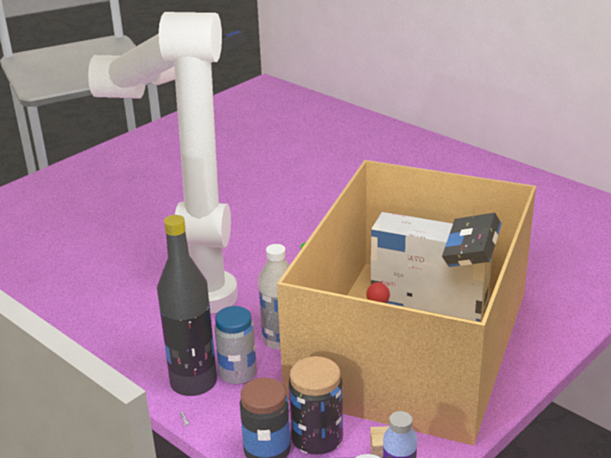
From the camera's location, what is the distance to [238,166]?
2144 mm

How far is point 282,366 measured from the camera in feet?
4.754

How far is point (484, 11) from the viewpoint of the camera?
202.5 cm

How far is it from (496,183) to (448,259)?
0.551 feet

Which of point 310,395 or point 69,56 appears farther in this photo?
point 69,56

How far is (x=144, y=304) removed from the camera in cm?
171.0

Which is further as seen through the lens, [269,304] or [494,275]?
[494,275]

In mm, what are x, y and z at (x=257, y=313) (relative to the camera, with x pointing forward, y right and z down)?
(1677, -84, 148)

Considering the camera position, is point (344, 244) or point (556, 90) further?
point (556, 90)

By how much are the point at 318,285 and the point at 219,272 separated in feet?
0.703

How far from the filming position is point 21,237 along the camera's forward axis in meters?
1.917

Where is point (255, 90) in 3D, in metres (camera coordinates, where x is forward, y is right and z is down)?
(2.503, -0.131, -0.363)

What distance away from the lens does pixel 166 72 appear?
5.689 ft

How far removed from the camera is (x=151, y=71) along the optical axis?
62.40 inches

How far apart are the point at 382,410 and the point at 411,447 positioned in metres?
0.145

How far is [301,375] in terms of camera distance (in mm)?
1335

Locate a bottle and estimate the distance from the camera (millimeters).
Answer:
(399, 437), 1274 millimeters

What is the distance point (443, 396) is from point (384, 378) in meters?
0.088
